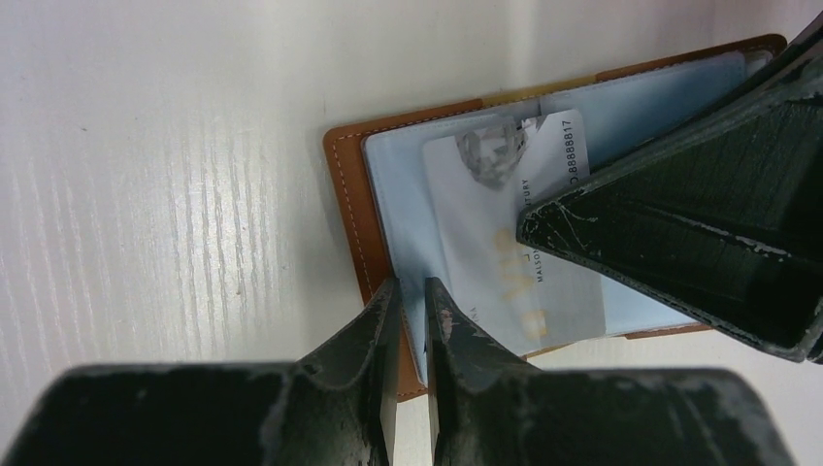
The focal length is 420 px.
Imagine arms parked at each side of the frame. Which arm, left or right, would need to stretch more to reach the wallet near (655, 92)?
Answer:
left
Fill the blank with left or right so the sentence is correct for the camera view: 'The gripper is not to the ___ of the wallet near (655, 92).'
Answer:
right
